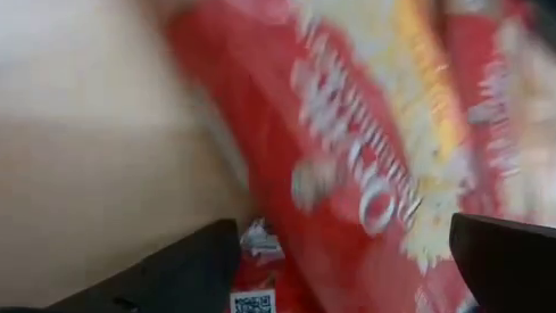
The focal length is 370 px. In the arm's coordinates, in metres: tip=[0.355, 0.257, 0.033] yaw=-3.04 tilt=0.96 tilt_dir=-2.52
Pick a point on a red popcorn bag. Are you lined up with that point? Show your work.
Red popcorn bag: pixel (378, 154)
Spot straight below the gripper: (340, 233)
Error right in the picture ≈ 0.010 m
Error up in the picture ≈ 0.024 m
Picture right, in the arm's axes = (cos(yaw), sin(yaw)) = (cos(-3.04), sin(-3.04)) = (-0.995, -0.101)
Picture up, in the arm's axes = (-sin(yaw), cos(yaw)) = (0.101, -0.995)
Move = error right × picture right + error up × picture up = 0.010 × (-0.995, -0.101) + 0.024 × (0.101, -0.995) = (-0.008, -0.025) m
Goal = tip + move = (0.355, 0.257) + (-0.008, -0.025) = (0.347, 0.232) m
Distance to move = √((-0.008)² + (-0.025)²) = 0.026 m
Lined up (within 0.02 m)? 0.026 ≥ 0.02, so no
